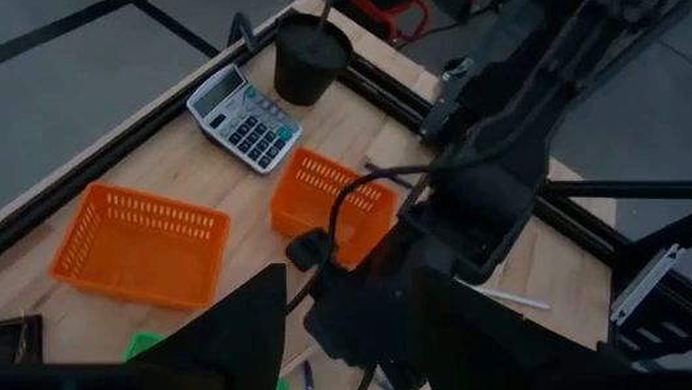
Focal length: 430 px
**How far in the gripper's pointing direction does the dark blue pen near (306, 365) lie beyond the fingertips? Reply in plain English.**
The approach-axis offset between the TCP and the dark blue pen near (306, 365) is 11.6 inches.

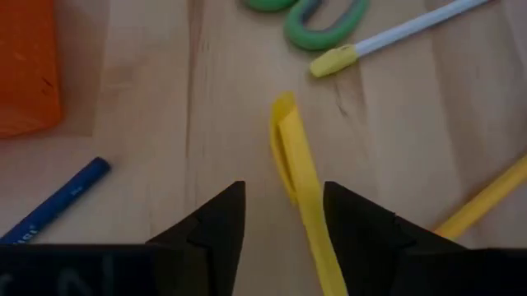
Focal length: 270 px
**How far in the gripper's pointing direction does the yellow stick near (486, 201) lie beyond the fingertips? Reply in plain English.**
The approach-axis offset between the TCP and the yellow stick near (486, 201) is 0.5 inches.

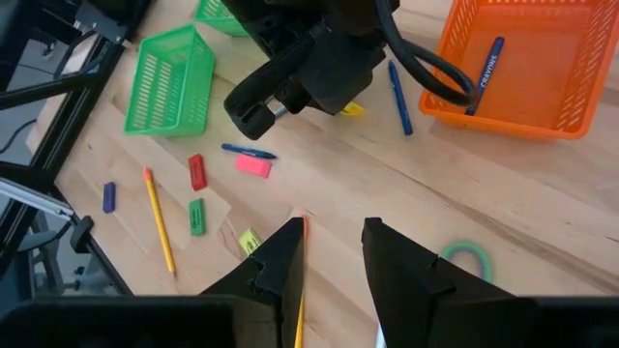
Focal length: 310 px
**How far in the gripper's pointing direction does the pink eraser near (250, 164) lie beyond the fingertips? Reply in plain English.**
The approach-axis offset between the TCP and the pink eraser near (250, 164) is 11.1 inches.

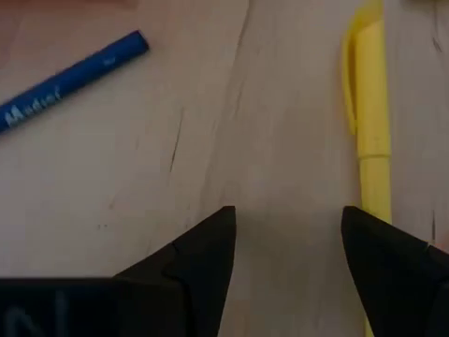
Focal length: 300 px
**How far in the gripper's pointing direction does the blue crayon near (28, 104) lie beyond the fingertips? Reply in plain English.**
The approach-axis offset between the TCP and the blue crayon near (28, 104) is 0.8 inches.

